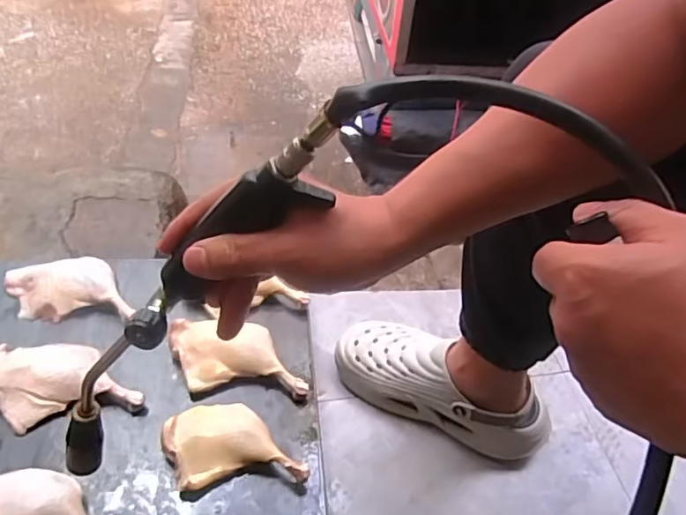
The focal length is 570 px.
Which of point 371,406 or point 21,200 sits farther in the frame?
point 21,200

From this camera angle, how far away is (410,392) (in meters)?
0.705

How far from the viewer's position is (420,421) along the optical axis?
729 mm

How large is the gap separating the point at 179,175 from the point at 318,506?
150.7cm

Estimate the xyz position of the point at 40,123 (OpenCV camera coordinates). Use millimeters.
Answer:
(-1074, -477, 2014)

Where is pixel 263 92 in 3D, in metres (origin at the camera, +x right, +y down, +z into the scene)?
(-0.328, -0.680, 2.335)

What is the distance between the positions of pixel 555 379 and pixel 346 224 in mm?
580

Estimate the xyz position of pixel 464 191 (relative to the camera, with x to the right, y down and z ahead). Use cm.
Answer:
(7.0, -3.8, 33.0)

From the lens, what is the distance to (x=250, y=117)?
2.193m

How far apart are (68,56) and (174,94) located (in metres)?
0.564

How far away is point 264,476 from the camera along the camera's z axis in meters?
0.605

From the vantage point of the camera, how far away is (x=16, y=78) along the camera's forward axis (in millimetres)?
2222

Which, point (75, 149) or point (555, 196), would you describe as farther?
point (75, 149)

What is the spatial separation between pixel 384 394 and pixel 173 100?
1866 mm

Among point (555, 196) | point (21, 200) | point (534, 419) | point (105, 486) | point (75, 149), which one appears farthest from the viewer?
point (75, 149)

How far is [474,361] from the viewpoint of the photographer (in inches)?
25.54

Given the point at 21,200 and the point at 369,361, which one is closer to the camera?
the point at 369,361

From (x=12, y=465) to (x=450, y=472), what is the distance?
0.485m

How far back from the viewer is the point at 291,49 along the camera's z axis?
268.1 cm

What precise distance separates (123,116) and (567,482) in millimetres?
1917

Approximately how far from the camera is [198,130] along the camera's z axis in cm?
210.3

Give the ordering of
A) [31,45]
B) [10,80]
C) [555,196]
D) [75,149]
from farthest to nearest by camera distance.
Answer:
[31,45] > [10,80] > [75,149] > [555,196]

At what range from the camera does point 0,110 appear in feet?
6.679
